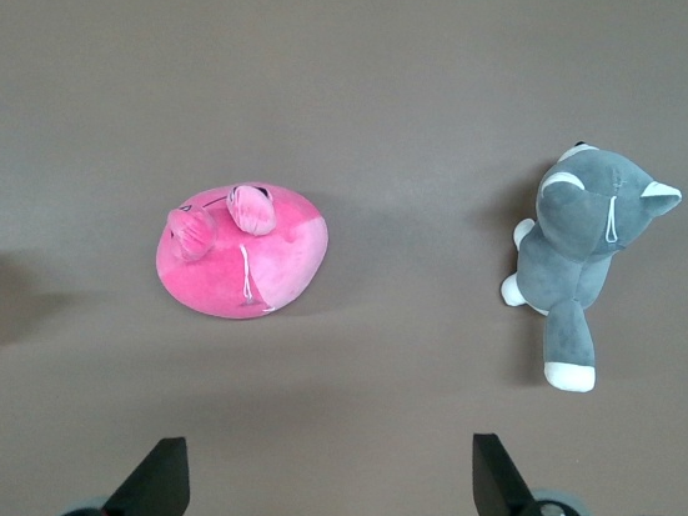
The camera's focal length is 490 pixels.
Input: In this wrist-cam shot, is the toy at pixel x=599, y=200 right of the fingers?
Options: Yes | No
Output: Yes
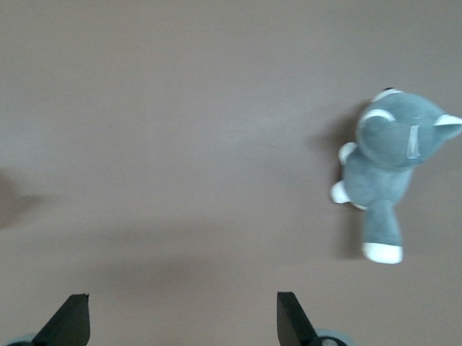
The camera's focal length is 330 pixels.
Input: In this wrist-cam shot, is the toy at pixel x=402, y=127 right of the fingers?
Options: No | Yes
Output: Yes
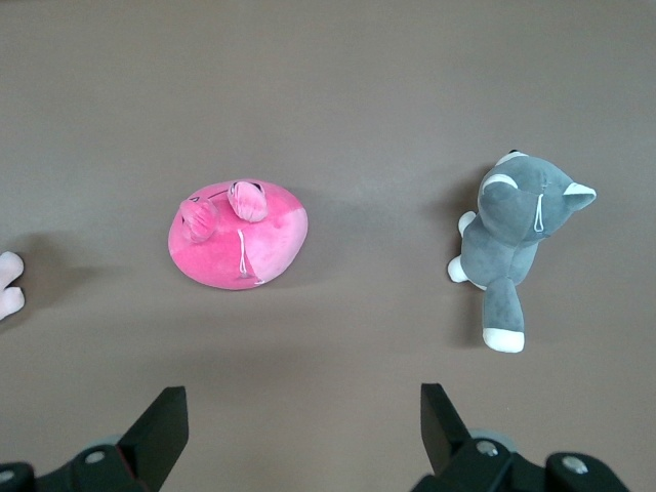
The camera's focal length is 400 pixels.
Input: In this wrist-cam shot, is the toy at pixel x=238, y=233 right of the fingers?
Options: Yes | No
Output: No
